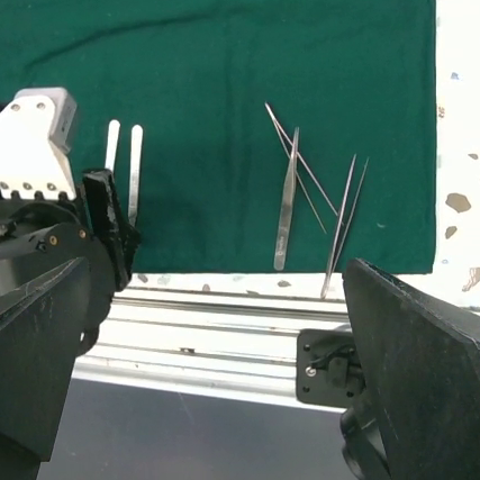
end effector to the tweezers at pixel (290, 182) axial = 8.0 inches
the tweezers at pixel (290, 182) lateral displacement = 2.6 inches right
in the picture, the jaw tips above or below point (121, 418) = above
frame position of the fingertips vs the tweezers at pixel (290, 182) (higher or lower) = lower
